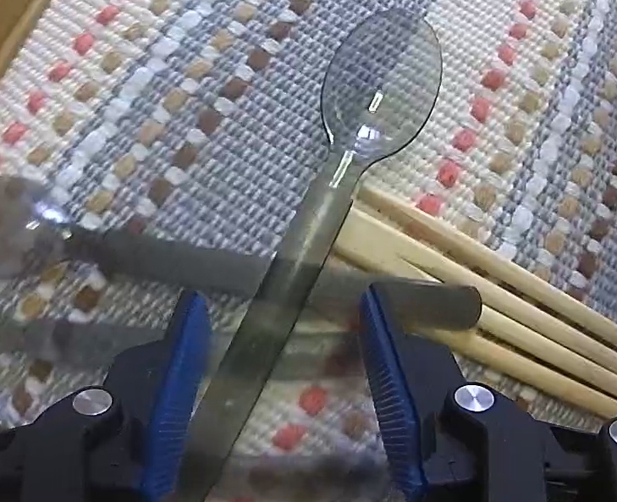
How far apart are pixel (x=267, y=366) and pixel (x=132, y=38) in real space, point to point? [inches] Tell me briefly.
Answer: The segment joining pixel (x=267, y=366) and pixel (x=132, y=38) has a length of 4.4 in.
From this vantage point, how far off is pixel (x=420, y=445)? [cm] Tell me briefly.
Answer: Looking through the camera, pixel (x=420, y=445) is about 7.9 cm away.
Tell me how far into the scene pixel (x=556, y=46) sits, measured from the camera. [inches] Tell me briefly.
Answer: The range from the camera to pixel (x=556, y=46) is 6.5 in.
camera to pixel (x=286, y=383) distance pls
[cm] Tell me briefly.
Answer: Measured from the camera, pixel (x=286, y=383) is 14.2 cm away.
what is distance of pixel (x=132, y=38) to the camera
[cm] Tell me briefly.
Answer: Looking through the camera, pixel (x=132, y=38) is about 15.4 cm away.
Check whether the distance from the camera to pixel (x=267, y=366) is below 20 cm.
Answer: Yes
